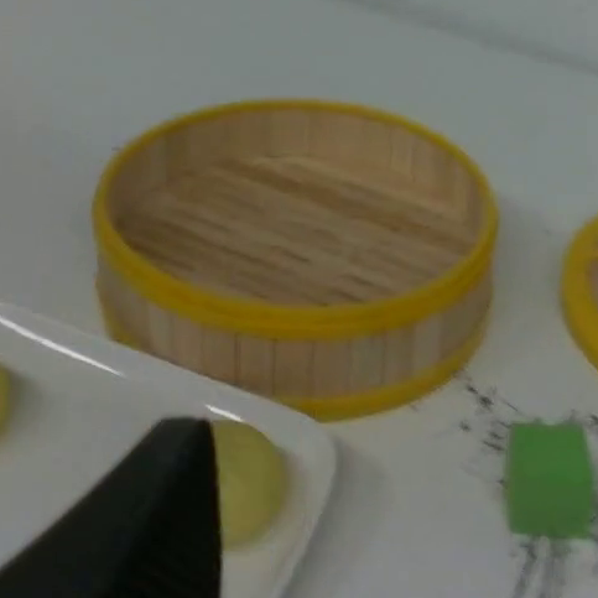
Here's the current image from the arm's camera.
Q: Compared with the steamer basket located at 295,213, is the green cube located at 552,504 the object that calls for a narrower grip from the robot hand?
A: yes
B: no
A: A: yes
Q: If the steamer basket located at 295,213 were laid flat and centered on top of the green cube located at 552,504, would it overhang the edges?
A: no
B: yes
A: B: yes
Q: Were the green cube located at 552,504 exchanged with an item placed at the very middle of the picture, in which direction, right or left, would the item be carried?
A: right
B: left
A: A: right
